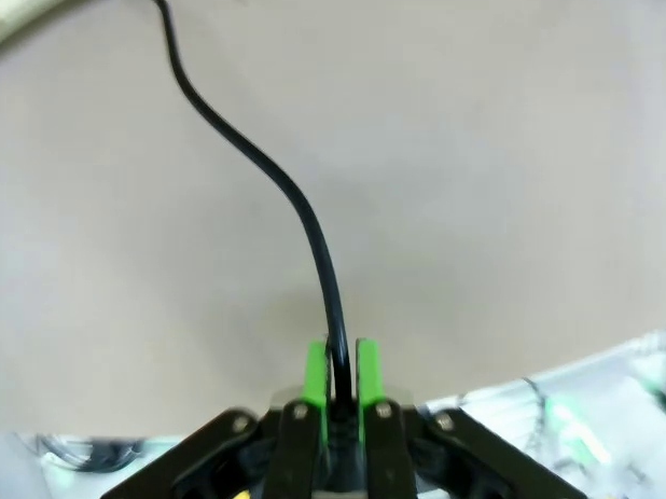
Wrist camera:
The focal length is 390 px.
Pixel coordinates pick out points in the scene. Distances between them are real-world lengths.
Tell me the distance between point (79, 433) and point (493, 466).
about 0.410m
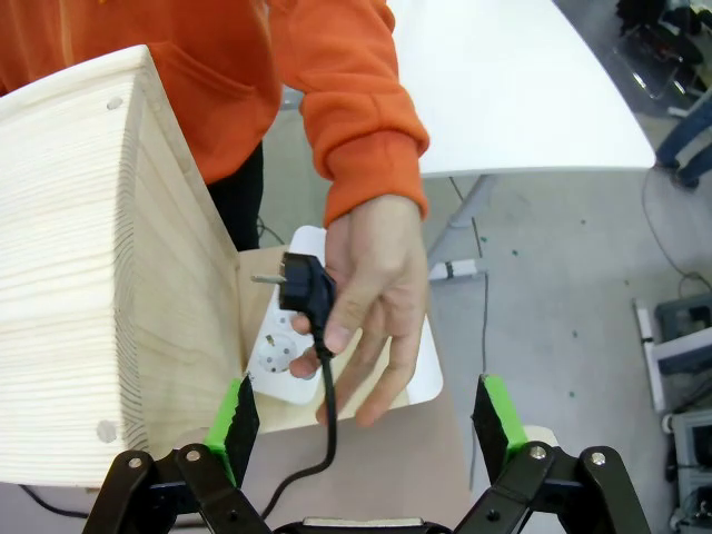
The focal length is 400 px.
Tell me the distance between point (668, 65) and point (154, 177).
about 3.613m
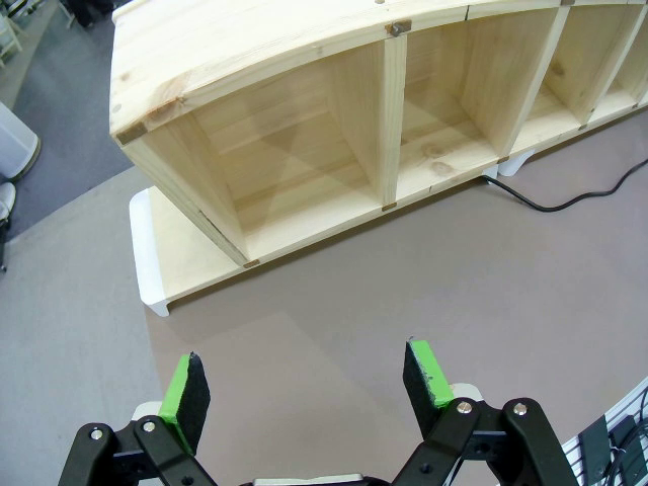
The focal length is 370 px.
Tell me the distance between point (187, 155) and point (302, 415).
about 0.346m
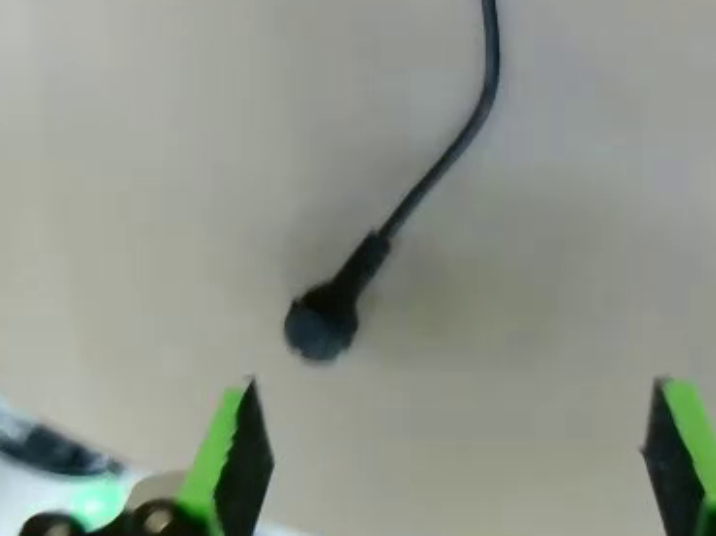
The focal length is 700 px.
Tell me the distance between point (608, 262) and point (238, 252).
about 0.189m
